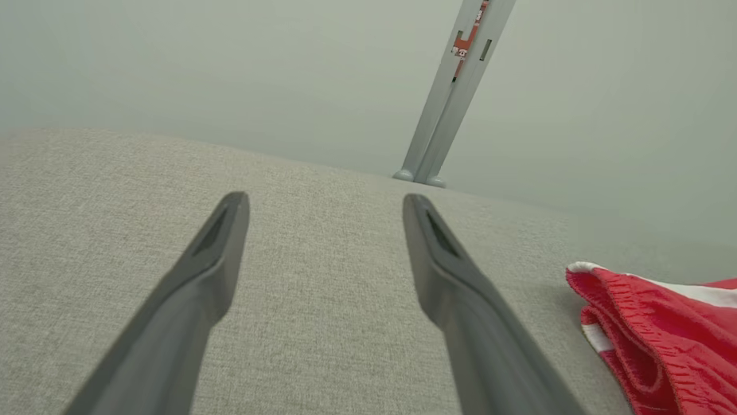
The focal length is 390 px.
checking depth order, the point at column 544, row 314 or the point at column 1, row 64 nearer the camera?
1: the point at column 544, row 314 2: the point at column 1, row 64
1
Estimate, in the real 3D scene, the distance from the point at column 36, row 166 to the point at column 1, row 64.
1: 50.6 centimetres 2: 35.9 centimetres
1
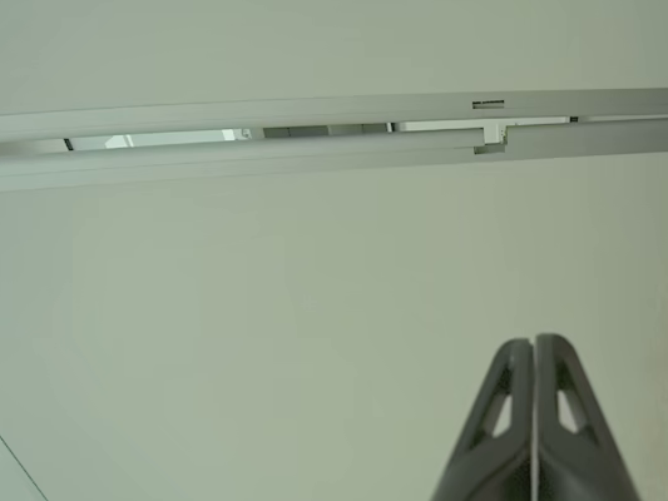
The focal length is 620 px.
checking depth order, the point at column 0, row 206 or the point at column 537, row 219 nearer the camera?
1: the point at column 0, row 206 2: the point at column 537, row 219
2
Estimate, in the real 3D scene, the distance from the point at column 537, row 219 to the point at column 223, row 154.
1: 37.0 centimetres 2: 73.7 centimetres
1
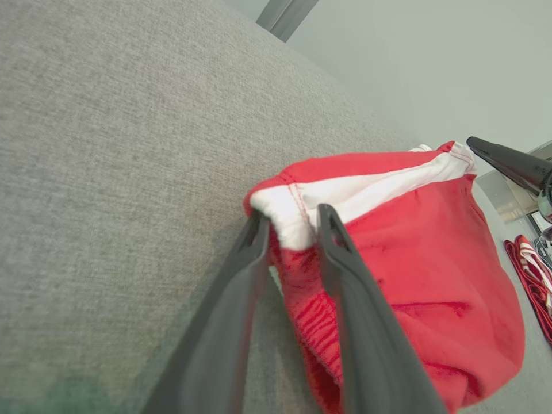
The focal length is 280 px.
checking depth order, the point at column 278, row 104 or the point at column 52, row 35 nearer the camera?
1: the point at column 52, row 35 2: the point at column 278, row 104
1
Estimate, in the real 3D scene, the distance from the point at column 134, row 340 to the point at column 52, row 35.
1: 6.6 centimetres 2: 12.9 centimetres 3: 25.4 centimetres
2
